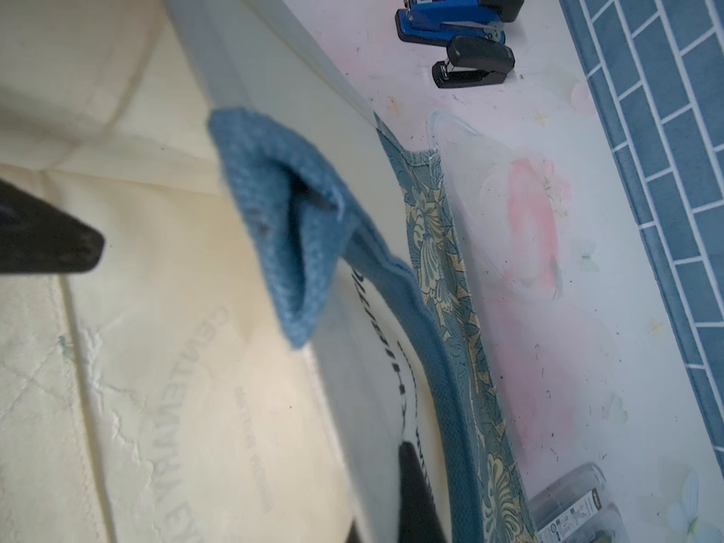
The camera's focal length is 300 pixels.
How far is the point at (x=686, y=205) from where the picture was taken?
16 inches

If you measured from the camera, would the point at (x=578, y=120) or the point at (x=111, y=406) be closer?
The point at (x=111, y=406)

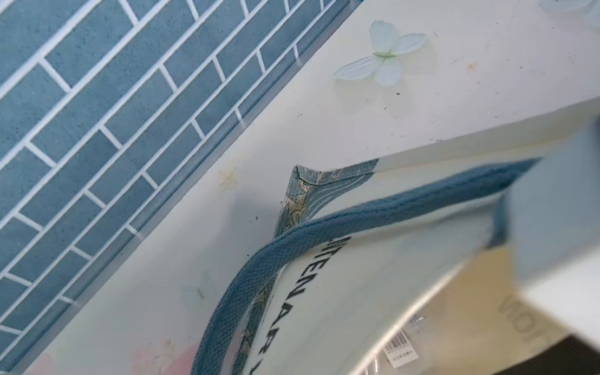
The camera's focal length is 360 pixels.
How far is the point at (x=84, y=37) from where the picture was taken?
14 inches

